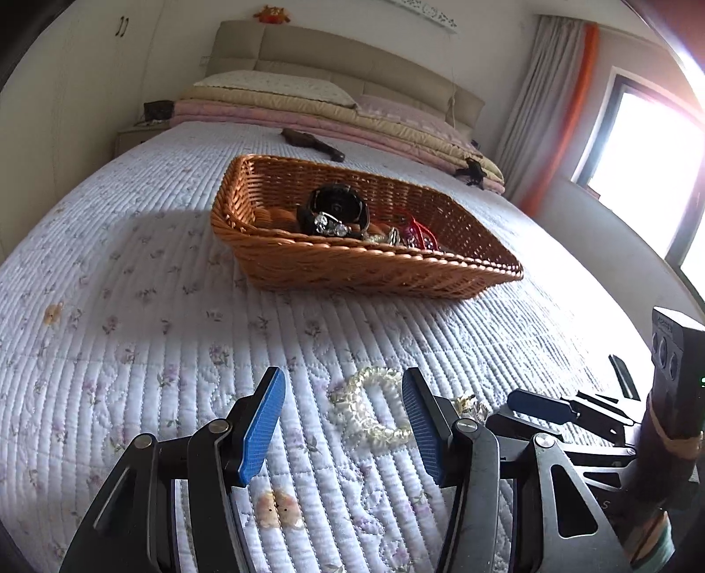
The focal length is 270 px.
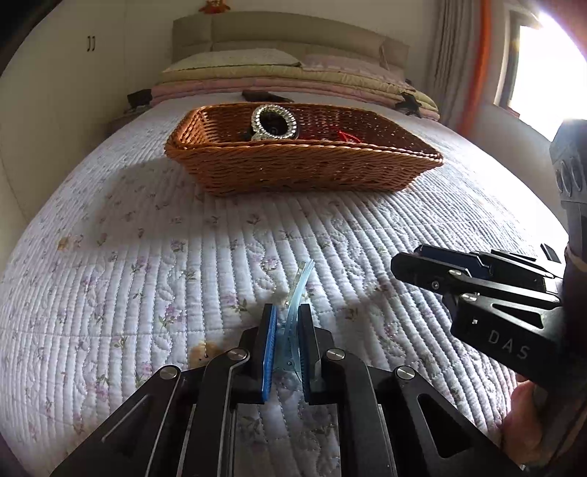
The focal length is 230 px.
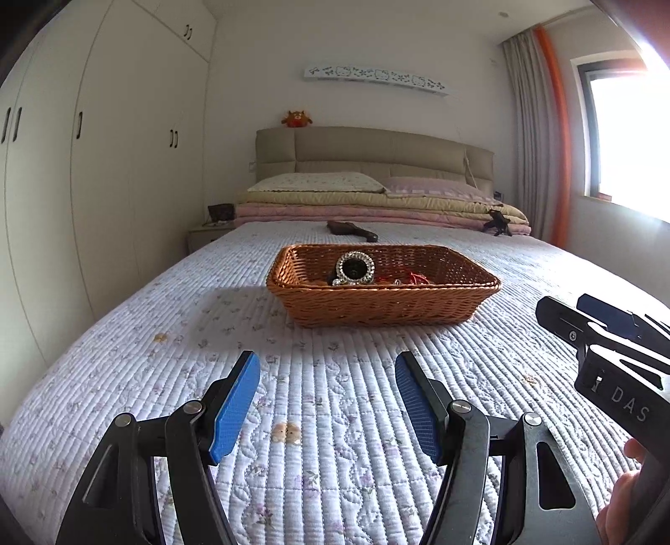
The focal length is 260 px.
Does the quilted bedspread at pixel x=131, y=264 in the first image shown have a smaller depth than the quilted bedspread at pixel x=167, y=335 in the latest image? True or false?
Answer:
true
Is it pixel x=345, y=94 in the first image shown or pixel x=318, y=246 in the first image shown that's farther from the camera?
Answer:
pixel x=345, y=94 in the first image shown
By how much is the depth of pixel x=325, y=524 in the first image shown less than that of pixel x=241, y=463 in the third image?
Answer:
0.040 m
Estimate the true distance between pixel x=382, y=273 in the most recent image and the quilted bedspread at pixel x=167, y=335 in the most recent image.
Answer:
around 0.339 m
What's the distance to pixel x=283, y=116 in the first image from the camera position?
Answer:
around 0.871 m
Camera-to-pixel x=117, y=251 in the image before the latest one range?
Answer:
around 0.150 m
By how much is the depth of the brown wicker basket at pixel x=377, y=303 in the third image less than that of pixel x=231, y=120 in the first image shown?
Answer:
0.530 m
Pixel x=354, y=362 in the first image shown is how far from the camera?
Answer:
around 0.176 m
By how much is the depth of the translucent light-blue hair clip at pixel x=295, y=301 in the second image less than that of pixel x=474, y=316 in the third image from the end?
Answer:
0.135 m
